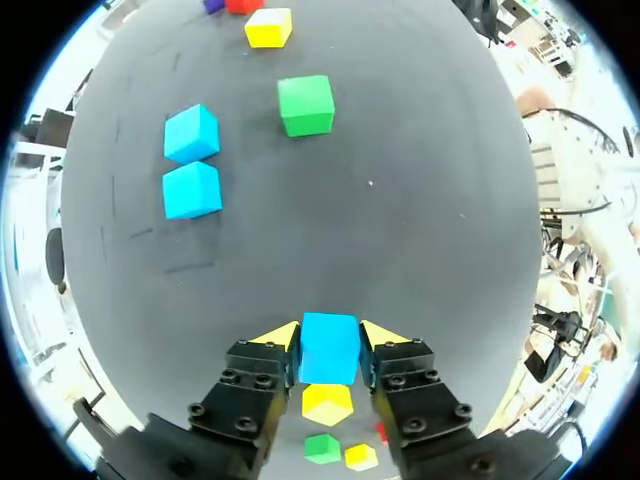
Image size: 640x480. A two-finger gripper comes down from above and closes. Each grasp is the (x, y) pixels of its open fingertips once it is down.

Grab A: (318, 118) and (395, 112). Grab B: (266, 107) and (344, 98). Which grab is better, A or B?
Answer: B

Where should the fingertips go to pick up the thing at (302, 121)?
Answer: [[268, 119], [345, 108]]

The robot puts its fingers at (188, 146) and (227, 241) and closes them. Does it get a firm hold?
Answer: No

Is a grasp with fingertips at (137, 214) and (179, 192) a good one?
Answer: No

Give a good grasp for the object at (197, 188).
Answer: [[171, 227], [234, 157]]

